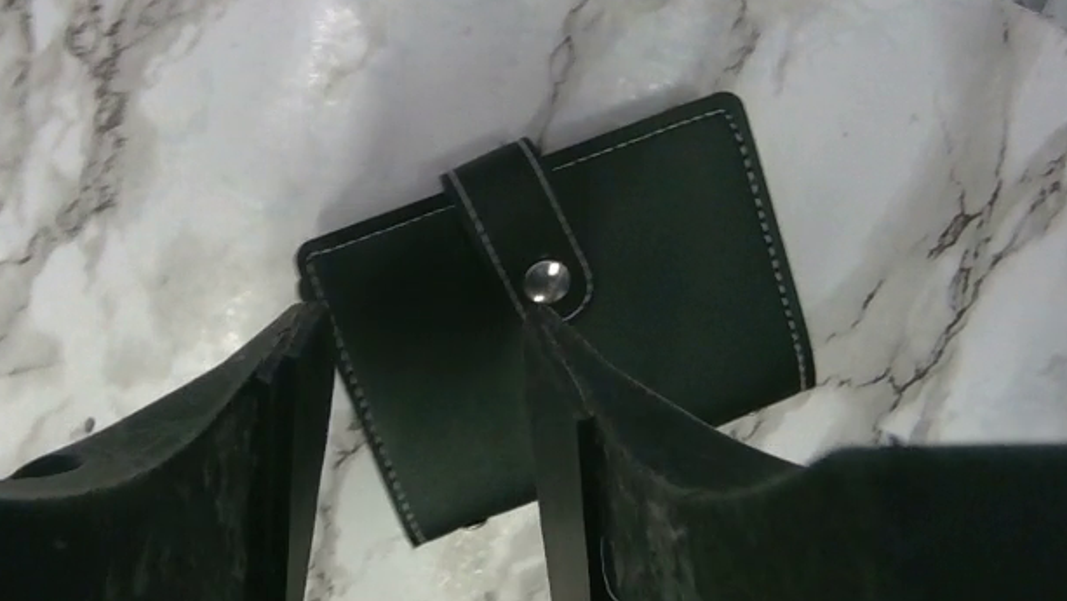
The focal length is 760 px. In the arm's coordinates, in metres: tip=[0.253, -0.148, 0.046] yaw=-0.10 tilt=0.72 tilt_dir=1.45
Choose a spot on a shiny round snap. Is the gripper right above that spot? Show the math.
Shiny round snap: at (547, 277)
Spot straight below the gripper: (426, 296)
Offset right in the image ≈ 0.027 m
Offset up in the image ≈ 0.006 m
Image right, in the arm's axes = (cos(yaw), sin(yaw)) = (cos(-0.10), sin(-0.10)) = (0.995, -0.100)
Image up, in the arm's axes = (-sin(yaw), cos(yaw)) = (0.100, 0.995)
Move = offset right * image right + offset up * image up = 0.027 * (0.995, -0.100) + 0.006 * (0.100, 0.995) = (0.027, 0.003) m
Goal = tip + move = (0.253, -0.148) + (0.027, 0.003) = (0.280, -0.145) m
Distance to move = sqrt(0.027^2 + 0.003^2) = 0.027 m
Lined up (within 0.02 m)? 0.027 >= 0.02, so no
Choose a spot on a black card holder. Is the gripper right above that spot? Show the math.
Black card holder: at (639, 211)
Spot straight below the gripper: (426, 296)
Offset right in the image ≈ 0.048 m
Offset up in the image ≈ 0.019 m
Image right, in the arm's axes = (cos(yaw), sin(yaw)) = (cos(-0.10), sin(-0.10)) = (0.995, -0.100)
Image up, in the arm's axes = (-sin(yaw), cos(yaw)) = (0.100, 0.995)
Move = offset right * image right + offset up * image up = 0.048 * (0.995, -0.100) + 0.019 * (0.100, 0.995) = (0.050, 0.014) m
Goal = tip + move = (0.253, -0.148) + (0.050, 0.014) = (0.303, -0.134) m
Distance to move = sqrt(0.050^2 + 0.014^2) = 0.052 m
Lined up (within 0.02 m)? 0.052 >= 0.02, so no
